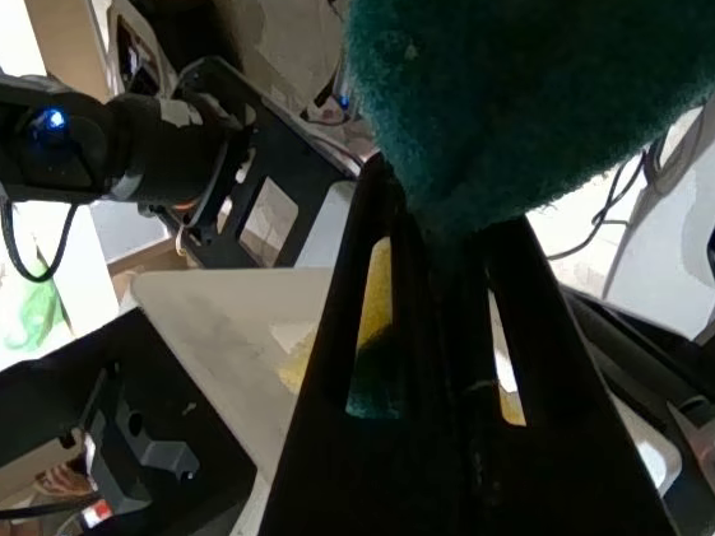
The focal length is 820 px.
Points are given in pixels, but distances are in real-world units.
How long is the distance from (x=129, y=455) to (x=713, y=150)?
911 mm

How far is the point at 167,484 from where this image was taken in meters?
0.289

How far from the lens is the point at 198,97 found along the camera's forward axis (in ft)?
2.188

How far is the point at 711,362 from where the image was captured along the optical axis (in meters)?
0.874

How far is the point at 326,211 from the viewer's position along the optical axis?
1.974 feet

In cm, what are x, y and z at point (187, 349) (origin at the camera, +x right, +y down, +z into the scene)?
(-6.5, 3.0, 31.5)

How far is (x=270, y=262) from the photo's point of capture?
2.150ft

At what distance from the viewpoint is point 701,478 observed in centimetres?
42.0

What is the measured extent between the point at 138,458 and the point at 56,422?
4.5cm

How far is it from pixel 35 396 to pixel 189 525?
85 mm

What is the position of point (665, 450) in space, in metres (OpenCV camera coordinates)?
(0.157, 0.092, 0.428)

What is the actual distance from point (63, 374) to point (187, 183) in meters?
0.347

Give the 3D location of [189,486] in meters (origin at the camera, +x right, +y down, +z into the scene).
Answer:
(-0.056, 0.072, 0.279)

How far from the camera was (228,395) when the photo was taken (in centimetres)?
30.2

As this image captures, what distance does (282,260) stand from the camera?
25.20 inches

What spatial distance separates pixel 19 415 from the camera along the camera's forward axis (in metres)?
0.310

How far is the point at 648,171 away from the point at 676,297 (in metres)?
0.186
